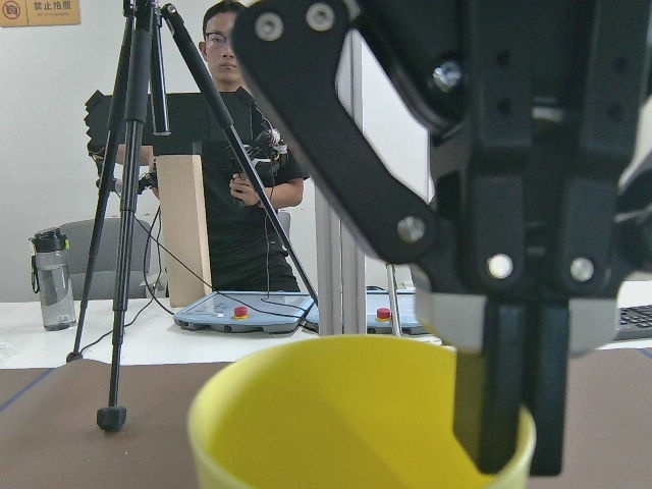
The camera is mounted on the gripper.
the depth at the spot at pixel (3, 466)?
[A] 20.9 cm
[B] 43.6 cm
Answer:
B
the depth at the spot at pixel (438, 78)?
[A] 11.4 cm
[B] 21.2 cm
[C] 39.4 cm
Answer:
A
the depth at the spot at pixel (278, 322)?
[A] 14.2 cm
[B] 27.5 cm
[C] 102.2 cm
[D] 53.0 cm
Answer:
C
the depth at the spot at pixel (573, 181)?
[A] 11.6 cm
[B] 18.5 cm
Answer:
A
